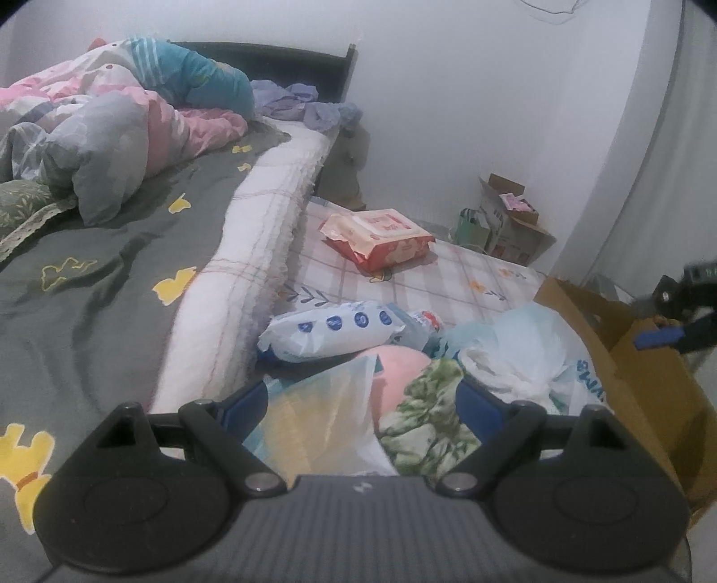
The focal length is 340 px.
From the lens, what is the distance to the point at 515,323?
0.321m

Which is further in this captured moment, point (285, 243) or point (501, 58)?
point (501, 58)

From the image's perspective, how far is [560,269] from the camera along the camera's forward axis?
5.301 feet

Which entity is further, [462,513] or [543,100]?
[543,100]

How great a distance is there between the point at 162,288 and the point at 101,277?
0.253ft

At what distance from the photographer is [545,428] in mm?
83

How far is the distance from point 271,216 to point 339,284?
13.5 cm

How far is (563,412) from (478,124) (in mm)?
1930

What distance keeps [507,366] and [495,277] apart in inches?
15.77

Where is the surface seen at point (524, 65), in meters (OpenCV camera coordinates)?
(0.955, -1.419, 1.412)

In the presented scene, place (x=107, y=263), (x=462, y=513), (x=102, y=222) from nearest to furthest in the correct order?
(x=462, y=513)
(x=107, y=263)
(x=102, y=222)

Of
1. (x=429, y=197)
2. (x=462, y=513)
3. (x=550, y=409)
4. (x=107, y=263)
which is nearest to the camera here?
(x=462, y=513)

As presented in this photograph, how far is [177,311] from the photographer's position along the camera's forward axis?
0.256 m

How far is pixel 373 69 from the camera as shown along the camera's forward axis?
1.518 metres

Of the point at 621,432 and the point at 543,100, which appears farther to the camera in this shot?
the point at 543,100

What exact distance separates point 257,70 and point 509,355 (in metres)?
1.906

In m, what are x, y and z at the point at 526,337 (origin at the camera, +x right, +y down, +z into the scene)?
(0.159, 0.031, 0.298)

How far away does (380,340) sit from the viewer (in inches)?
11.55

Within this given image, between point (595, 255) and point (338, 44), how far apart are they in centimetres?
186.4

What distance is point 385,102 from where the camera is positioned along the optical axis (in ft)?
5.369

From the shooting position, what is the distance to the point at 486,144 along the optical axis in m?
1.760

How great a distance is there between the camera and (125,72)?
553mm

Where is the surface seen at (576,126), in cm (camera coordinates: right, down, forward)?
(121.3, -102.0, 140.4)
